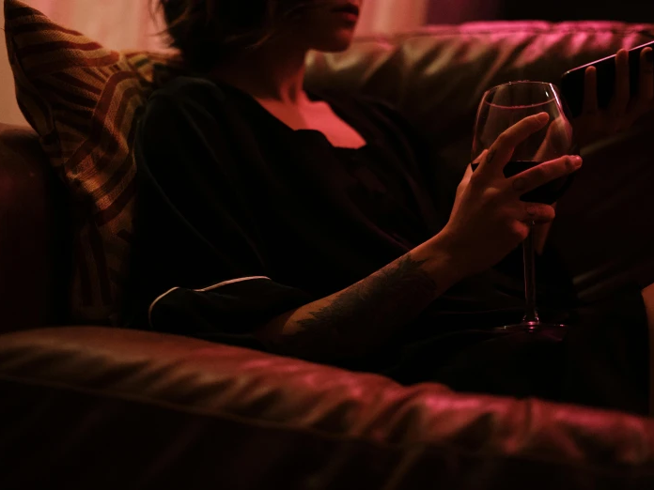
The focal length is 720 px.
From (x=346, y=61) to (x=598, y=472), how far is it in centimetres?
123

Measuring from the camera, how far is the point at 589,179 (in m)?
1.35

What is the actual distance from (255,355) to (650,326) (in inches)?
16.9

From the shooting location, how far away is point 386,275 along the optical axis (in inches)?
36.8

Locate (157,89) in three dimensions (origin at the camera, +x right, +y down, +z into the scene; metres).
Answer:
(-0.26, -0.24, 1.13)

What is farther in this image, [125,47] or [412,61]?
[125,47]

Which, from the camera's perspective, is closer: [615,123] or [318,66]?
[615,123]

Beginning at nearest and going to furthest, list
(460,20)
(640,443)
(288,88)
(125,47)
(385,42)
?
1. (640,443)
2. (288,88)
3. (385,42)
4. (125,47)
5. (460,20)

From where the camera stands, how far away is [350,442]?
1.60 ft

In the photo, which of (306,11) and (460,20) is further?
(460,20)

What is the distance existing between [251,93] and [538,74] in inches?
22.1

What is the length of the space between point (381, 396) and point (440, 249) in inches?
16.1

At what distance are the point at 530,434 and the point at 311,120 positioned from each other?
2.95 feet

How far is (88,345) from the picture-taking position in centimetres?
58

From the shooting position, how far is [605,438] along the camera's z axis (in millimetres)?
463

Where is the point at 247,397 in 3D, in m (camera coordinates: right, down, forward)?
(-0.06, 0.11, 0.52)

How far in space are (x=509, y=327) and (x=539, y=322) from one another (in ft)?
0.13

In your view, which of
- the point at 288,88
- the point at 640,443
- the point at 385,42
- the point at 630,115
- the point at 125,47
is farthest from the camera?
the point at 125,47

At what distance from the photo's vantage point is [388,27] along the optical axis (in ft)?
6.97

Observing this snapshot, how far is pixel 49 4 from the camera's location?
1748 millimetres

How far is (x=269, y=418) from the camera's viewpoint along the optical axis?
51 centimetres

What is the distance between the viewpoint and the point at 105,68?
1067 mm

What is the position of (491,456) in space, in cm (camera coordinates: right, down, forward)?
(11, 14, 46)
